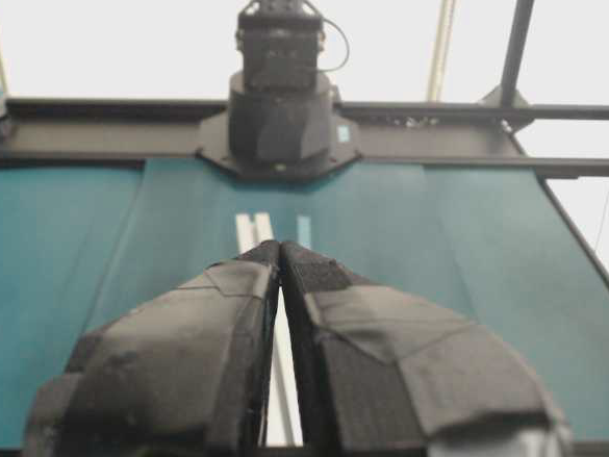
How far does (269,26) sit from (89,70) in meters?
0.703

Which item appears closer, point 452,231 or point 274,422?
point 274,422

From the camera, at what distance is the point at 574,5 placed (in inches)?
45.84

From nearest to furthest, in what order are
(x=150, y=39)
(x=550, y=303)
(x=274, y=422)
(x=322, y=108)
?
(x=274, y=422) → (x=550, y=303) → (x=322, y=108) → (x=150, y=39)

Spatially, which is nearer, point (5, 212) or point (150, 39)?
point (5, 212)

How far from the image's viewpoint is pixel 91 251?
0.658 m

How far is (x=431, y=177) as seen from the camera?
31.82 inches

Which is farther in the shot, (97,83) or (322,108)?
(97,83)

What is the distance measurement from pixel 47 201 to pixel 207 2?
0.644 meters

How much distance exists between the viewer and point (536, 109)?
0.974 m

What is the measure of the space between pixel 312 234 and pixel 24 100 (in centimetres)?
48.8

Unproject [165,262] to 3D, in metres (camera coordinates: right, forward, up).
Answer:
(-0.134, 0.635, -0.033)

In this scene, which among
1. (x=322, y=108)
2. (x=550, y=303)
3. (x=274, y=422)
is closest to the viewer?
(x=274, y=422)

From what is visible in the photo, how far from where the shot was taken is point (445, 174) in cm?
81.7

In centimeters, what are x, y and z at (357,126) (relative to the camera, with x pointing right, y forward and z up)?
(7.1, 88.6, 13.6)

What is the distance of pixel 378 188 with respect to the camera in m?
0.773

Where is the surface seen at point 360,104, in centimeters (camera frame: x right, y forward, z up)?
(8.1, 95.1, 17.8)

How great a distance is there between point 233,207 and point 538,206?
0.346 m

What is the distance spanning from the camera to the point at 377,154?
85.4 cm

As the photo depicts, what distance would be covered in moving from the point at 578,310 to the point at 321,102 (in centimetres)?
36.5

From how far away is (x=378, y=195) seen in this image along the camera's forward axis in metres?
0.762

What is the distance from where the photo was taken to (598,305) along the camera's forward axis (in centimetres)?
61.2

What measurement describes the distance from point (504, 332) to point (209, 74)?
906 mm
